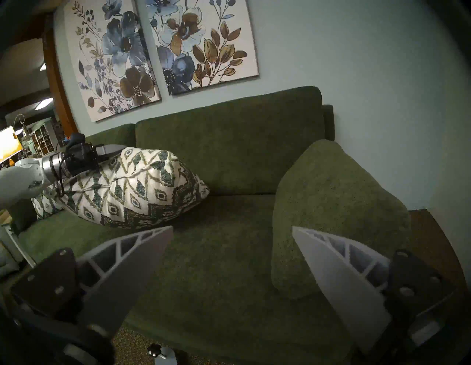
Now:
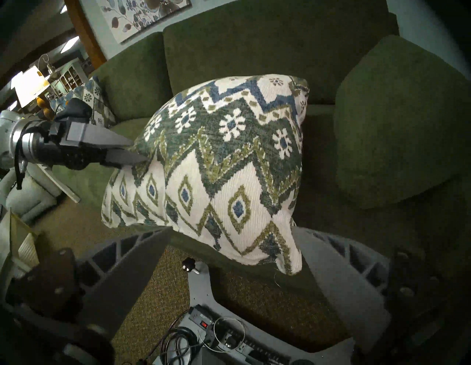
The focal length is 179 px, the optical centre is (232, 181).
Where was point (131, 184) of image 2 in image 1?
hidden
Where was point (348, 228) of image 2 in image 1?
[286, 314]
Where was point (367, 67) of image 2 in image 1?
[296, 176]
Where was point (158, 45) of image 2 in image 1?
[131, 138]
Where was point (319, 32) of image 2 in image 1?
[263, 141]
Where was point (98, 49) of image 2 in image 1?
[72, 122]
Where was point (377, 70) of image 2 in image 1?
[301, 182]
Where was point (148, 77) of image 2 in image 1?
hidden
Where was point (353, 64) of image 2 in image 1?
[290, 165]
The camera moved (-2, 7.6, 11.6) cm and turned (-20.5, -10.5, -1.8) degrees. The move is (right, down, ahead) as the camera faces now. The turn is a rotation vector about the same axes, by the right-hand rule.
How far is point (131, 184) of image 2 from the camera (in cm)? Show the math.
In image 1: hidden, so can't triangulate
Depth by eye ≈ 30.6 cm
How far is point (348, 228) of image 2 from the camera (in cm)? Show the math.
In image 1: (286, 314)
Lens distortion: too large to triangulate
Depth by eye ≈ 28.8 cm
